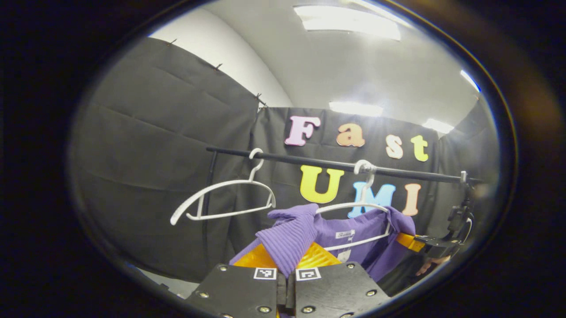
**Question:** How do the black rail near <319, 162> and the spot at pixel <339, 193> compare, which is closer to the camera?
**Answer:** the black rail near <319, 162>

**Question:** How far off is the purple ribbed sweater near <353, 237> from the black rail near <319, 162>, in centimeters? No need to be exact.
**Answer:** 22 cm

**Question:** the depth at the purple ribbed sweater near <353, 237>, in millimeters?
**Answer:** 255 mm

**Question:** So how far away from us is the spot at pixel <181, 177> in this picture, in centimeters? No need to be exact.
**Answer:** 76 cm

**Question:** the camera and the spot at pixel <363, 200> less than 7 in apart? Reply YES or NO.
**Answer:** NO

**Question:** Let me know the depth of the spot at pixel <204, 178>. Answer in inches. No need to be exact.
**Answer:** 37 in

